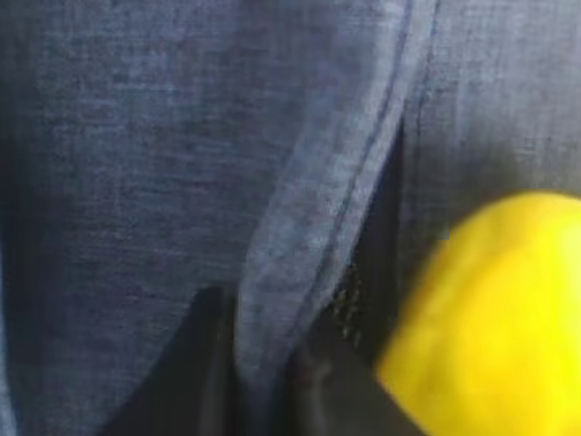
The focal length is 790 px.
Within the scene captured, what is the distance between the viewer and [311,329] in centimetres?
10.5

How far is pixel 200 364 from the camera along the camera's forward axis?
3.76 inches

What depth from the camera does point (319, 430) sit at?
0.084 meters

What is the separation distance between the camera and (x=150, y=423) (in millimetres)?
84

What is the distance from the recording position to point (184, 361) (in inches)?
3.80

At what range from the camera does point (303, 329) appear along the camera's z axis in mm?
104
